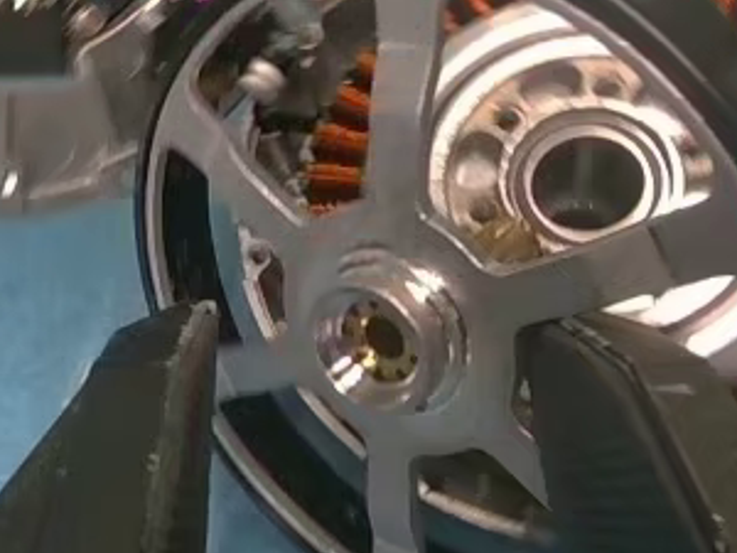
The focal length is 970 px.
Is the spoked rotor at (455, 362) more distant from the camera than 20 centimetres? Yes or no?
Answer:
No.
